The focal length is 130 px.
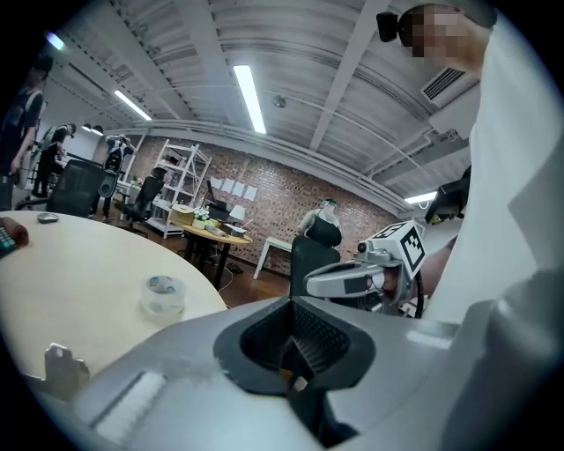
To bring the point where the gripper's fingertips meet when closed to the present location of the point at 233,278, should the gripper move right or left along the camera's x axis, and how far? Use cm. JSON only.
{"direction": "left", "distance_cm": 79.5}

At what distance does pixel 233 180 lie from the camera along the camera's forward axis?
8.569 feet

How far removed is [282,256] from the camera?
2654mm

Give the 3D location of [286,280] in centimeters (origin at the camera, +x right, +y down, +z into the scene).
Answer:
(3.1, 102.2, 254.9)

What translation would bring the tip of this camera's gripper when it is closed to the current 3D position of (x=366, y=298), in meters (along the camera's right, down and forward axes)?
(0.109, 0.046, 0.053)

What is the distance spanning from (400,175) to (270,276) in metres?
3.10

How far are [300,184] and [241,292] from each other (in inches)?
88.70

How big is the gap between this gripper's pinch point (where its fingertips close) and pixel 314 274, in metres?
0.07

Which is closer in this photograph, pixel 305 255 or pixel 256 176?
pixel 305 255

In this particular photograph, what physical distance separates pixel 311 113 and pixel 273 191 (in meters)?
1.57

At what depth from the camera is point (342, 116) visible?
125.7 centimetres

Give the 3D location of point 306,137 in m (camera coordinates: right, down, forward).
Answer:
(0.403, -1.767, 2.255)

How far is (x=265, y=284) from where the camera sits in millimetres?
2114

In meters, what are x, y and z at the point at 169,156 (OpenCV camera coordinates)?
(-2.344, -1.485, 1.994)

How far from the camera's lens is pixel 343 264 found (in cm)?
19.4

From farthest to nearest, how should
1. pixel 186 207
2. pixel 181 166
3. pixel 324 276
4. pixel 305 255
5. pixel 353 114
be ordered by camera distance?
pixel 181 166
pixel 353 114
pixel 186 207
pixel 305 255
pixel 324 276

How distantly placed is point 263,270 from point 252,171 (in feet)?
6.84

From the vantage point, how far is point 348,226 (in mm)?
2751

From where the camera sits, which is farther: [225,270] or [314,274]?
[225,270]

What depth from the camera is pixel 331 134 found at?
1924mm

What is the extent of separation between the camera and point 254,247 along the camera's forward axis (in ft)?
8.73

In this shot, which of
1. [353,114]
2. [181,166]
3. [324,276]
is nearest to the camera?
[324,276]

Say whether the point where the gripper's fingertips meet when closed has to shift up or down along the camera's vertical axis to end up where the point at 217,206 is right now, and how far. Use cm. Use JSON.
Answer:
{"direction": "up", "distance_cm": 45.0}

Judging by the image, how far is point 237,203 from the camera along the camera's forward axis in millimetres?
2624

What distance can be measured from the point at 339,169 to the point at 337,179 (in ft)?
1.03

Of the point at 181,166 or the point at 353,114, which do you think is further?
the point at 181,166

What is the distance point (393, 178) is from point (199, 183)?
3962 millimetres
